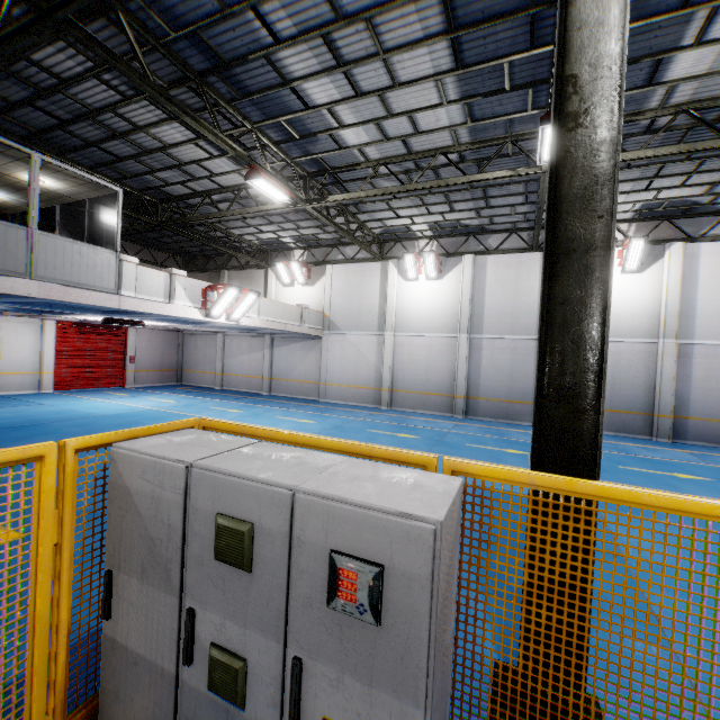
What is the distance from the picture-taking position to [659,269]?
580 inches

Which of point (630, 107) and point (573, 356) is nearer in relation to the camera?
point (573, 356)

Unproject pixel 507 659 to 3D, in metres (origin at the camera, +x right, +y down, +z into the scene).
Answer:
(1.42, 2.88, 3.46)

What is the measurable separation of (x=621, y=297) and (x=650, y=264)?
5.33 feet

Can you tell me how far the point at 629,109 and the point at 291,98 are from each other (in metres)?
8.32

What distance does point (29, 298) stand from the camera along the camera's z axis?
8.96 metres

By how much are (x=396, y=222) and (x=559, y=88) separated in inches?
590

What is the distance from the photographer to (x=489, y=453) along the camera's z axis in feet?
36.5

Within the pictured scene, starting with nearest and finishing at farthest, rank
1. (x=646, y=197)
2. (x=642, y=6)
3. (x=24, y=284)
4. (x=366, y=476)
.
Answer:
(x=366, y=476), (x=642, y=6), (x=24, y=284), (x=646, y=197)

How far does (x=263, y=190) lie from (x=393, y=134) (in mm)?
4146

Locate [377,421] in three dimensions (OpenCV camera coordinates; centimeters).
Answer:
(76, 266, 1563)

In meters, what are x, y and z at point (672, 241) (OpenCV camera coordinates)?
(12.63, -4.80, 14.56)

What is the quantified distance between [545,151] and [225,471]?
9.58 metres

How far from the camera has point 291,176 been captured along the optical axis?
12953mm

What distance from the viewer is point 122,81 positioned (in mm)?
8781

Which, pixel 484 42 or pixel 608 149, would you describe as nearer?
pixel 608 149

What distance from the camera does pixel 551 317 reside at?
270cm

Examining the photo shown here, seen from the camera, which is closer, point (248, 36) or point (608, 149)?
point (608, 149)

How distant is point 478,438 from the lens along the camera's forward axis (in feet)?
43.7

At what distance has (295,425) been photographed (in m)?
13.8

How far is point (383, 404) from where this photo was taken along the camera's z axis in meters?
19.3

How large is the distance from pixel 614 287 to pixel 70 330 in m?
27.1

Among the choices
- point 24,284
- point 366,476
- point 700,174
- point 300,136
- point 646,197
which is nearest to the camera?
point 366,476
